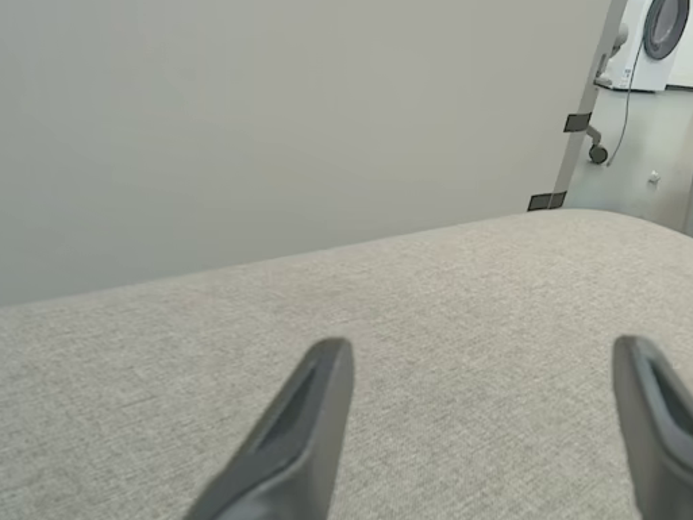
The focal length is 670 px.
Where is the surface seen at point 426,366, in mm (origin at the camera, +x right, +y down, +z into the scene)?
(31, 42, 257)

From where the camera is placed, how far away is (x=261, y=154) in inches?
21.04

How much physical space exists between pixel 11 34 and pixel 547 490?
0.389 meters

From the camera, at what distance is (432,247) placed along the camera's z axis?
0.389m

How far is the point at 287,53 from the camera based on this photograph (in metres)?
0.509

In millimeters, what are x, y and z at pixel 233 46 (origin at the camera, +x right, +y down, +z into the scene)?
(-76, -147, 487)

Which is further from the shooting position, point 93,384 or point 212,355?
point 212,355

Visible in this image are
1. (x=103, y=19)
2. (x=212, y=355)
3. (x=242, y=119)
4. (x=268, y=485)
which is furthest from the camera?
(x=242, y=119)

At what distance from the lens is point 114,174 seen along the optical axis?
1.576ft

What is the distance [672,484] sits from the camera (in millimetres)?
72

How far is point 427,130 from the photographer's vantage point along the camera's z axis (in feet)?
2.018

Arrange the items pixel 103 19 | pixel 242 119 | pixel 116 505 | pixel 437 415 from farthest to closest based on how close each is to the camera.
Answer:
1. pixel 242 119
2. pixel 103 19
3. pixel 437 415
4. pixel 116 505

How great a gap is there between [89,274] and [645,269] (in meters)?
0.384

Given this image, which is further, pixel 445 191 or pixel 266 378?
pixel 445 191

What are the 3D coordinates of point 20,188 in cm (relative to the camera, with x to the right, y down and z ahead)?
(-20.1, -4.4, 45.2)

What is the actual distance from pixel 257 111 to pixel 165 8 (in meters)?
0.094

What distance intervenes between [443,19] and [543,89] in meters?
0.163

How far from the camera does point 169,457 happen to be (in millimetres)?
191

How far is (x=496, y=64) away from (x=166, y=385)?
50.2cm

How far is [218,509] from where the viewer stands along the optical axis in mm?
74

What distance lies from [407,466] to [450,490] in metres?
0.016

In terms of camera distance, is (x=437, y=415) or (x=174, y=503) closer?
(x=174, y=503)

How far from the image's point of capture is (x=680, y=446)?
0.244 feet
